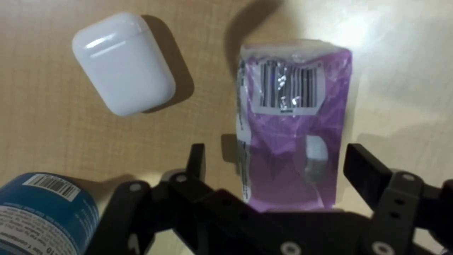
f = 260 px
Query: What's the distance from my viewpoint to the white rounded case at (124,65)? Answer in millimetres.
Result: 144 mm.
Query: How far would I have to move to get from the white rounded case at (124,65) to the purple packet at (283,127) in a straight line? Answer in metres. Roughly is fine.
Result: 0.10 m.
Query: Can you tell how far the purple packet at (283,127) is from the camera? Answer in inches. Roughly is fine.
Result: 6 in.
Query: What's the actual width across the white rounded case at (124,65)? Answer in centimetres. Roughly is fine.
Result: 4 cm.
